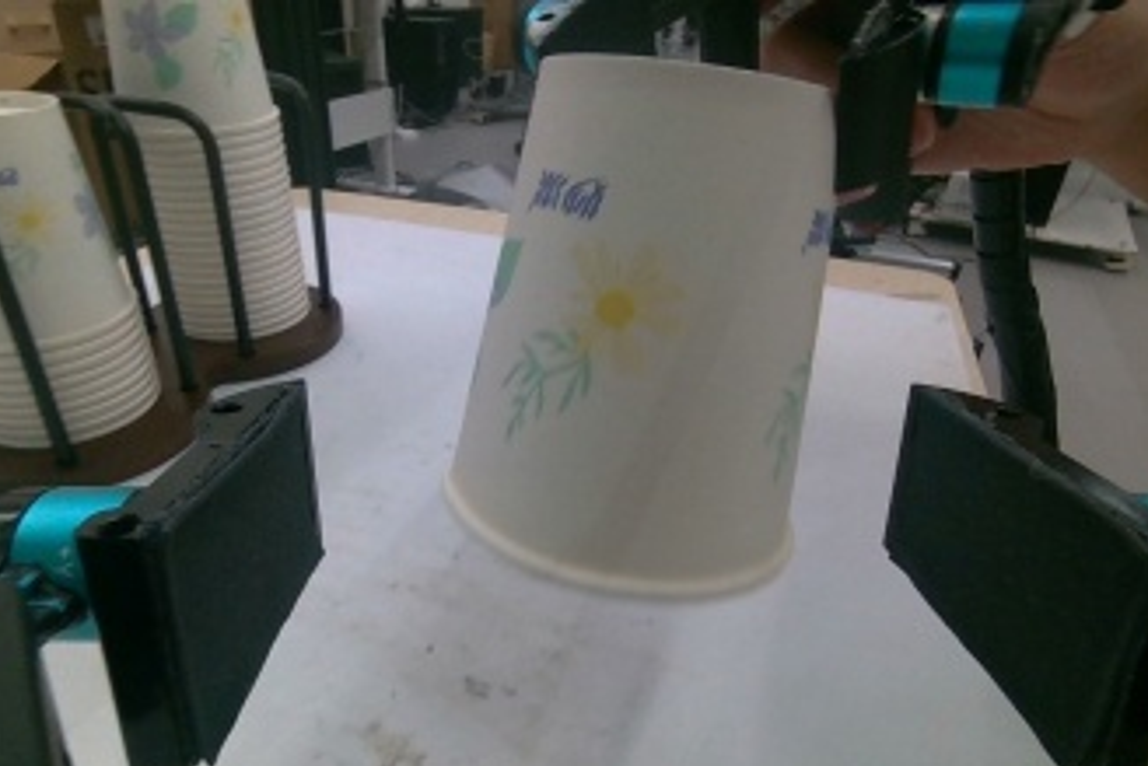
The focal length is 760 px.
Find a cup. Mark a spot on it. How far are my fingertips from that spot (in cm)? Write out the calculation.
Where the fingertips would meet: pixel (600, 469), depth: about 11.4 cm
Cup: pixel (621, 477), depth: about 12.0 cm
Ahead = object depth - fingertip depth = 12.0 - 11.4 = 0.6 cm
Right of the fingertips: about 0.4 cm
Down from the fingertips: about 0.2 cm
Straight-line distance = sqrt(ahead^2 + right^2 + down^2) = sqrt(0.6^2 + 0.4^2 + 0.2^2) = 0.7 cm
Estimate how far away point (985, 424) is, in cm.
8.6
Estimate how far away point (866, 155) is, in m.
0.116
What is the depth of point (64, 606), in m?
0.062
